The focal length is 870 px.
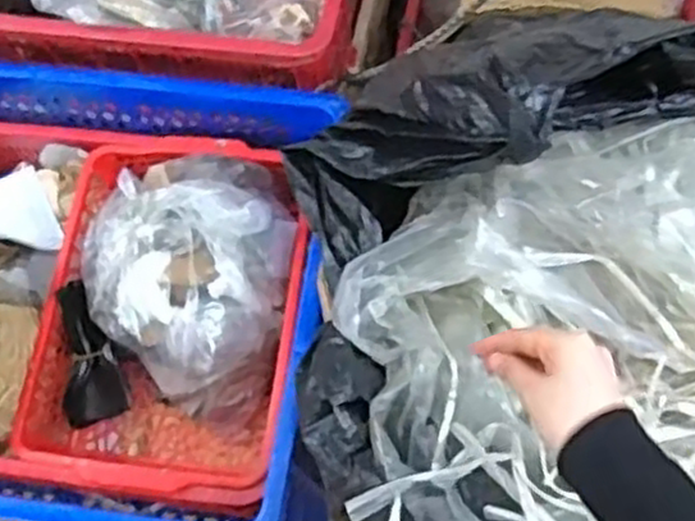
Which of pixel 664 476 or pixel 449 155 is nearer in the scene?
pixel 664 476

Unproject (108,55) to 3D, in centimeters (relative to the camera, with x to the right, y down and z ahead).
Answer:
(-29.9, -25.6, 108.4)

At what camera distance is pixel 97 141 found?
44.11 inches

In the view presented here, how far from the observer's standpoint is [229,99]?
101.9cm

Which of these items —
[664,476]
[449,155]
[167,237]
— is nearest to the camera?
[664,476]

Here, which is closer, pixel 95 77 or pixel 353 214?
pixel 353 214

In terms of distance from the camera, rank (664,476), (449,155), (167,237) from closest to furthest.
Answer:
(664,476), (449,155), (167,237)

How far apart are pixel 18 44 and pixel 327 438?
0.687 meters

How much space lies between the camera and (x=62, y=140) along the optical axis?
1.117m

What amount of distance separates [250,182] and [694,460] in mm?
588

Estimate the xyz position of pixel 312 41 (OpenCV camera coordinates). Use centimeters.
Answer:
(-3.9, -24.7, 97.2)

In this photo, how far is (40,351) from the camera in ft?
3.375

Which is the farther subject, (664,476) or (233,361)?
(233,361)

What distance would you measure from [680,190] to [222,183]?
1.630ft

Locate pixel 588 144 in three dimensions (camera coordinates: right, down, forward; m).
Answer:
(0.205, -0.099, 0.733)

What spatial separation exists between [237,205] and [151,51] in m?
0.213

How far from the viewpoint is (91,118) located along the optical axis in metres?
1.085

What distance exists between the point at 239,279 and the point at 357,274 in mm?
326

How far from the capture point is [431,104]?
0.699 metres

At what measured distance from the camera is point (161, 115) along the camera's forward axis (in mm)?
1055

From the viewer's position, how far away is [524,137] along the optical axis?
2.017 feet

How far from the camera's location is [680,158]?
70.6 centimetres

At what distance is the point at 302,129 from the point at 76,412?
440 millimetres
